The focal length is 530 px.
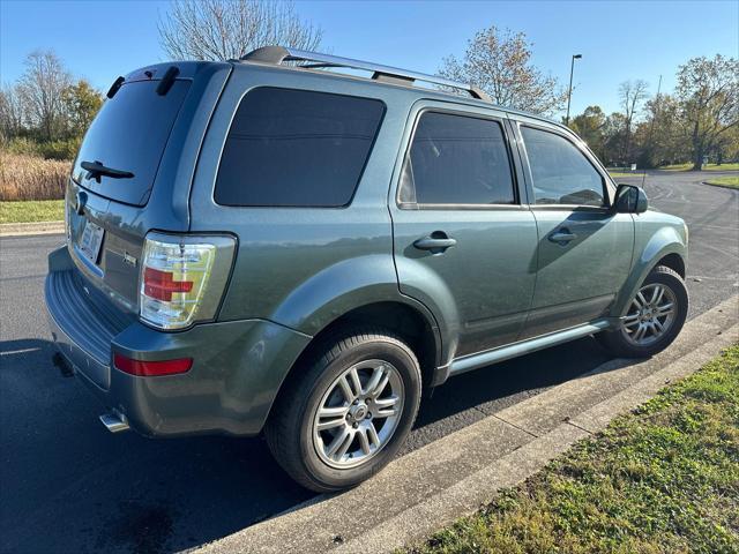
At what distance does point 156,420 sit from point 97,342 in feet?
1.73

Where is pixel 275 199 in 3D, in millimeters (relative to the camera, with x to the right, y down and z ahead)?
(-397, -329, 2223)

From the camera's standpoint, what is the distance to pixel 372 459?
270 centimetres

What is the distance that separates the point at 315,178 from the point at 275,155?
0.21m

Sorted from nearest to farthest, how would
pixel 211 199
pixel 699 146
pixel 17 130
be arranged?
pixel 211 199
pixel 17 130
pixel 699 146

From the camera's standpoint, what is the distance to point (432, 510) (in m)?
2.42

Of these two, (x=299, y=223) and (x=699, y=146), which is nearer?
(x=299, y=223)

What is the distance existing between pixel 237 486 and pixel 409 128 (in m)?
2.03

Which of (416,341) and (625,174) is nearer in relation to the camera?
(416,341)

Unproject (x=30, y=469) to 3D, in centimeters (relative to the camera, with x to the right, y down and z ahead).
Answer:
(-176, 100, 273)

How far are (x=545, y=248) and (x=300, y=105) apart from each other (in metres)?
1.78

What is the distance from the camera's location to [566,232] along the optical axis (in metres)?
3.40

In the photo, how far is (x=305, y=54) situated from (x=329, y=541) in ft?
7.32

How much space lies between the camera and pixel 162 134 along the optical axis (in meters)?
2.21

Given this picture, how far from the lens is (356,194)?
2.46m

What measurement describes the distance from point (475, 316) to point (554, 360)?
172 cm

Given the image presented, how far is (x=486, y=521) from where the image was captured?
91.4 inches

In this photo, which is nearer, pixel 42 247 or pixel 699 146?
pixel 42 247

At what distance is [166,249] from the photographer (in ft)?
6.52

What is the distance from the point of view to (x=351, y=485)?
8.62 ft

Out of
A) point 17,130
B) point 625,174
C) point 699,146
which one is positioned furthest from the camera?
point 699,146

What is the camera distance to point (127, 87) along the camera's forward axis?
2.73 meters

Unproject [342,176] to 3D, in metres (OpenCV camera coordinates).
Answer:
(-0.13, -0.47, 2.44)
